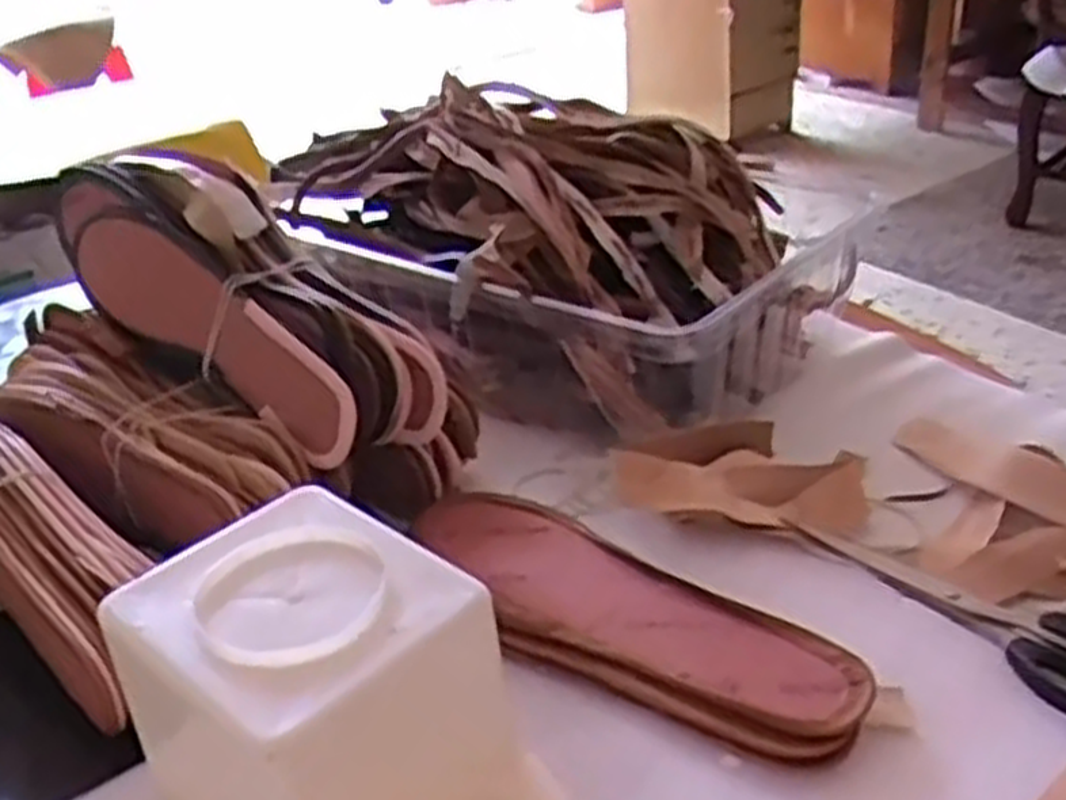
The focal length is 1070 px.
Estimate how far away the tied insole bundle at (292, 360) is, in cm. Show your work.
Edges: (70, 169), (465, 460)
Actual size: about 27.8 cm
Apparent size = sqrt((465 - 70)^2 + (460 - 169)^2) = 491 px
Distance from the camera = focal length * actual size / apparent size = 1070 * 27.8 / 491 = 60.6 cm
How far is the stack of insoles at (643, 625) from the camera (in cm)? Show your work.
Edges: (414, 526), (857, 734)
Actual size: about 22.8 cm
Apparent size = sqrt((857 - 414)^2 + (734 - 526)^2) = 489 px
Distance from the camera = focal length * actual size / apparent size = 1070 * 22.8 / 489 = 49.9 cm
